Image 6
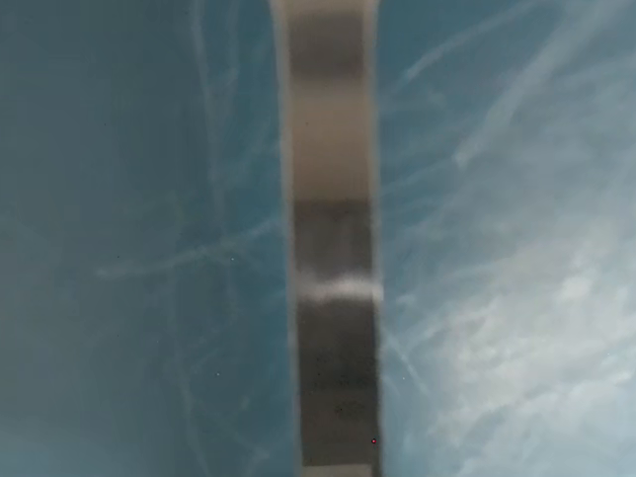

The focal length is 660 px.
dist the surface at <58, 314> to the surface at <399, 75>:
4.6 cm
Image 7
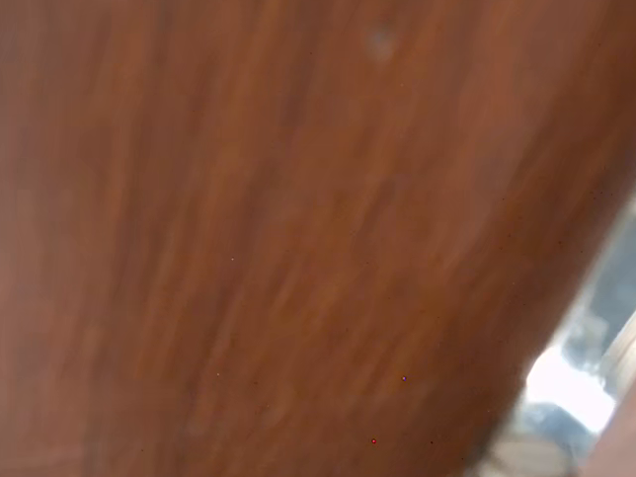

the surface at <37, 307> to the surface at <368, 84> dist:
2.7 cm
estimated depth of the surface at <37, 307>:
4.8 cm
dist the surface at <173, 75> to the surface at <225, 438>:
2.7 cm
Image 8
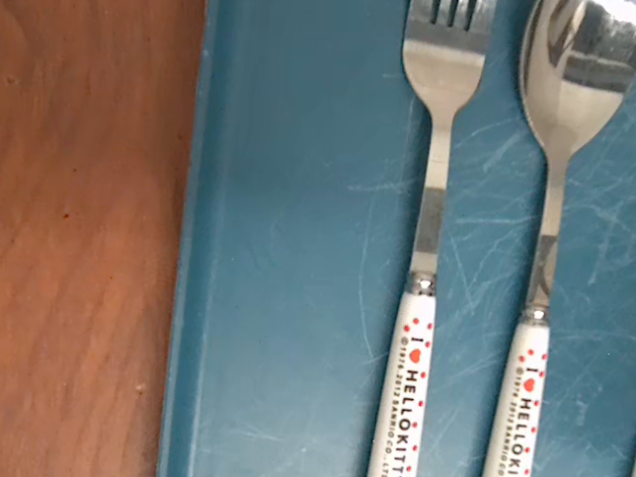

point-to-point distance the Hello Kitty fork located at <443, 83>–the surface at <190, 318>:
9.0 cm
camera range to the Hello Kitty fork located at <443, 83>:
18.3 cm
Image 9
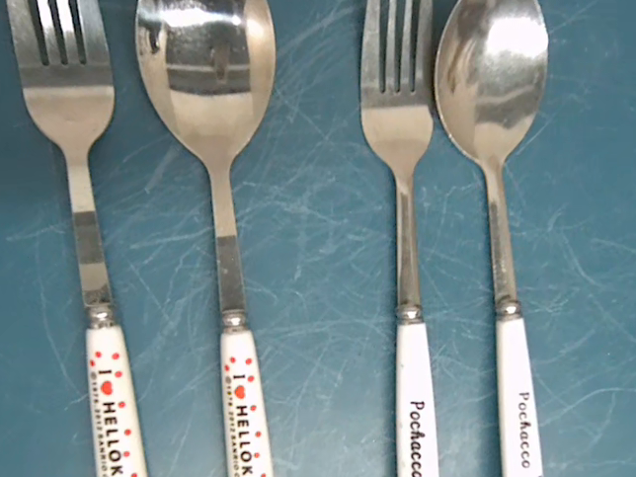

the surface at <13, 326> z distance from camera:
19.3 cm
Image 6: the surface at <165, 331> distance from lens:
7.9 cm
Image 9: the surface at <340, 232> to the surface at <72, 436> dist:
10.0 cm
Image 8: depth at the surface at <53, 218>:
17.3 cm
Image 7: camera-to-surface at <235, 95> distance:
4.2 cm
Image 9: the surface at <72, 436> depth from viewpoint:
19.8 cm
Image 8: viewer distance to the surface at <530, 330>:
19.1 cm
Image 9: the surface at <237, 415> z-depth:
19.7 cm
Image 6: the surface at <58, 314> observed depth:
7.9 cm
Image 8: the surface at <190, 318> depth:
17.8 cm
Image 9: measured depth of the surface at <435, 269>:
21.9 cm
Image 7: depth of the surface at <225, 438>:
5.4 cm
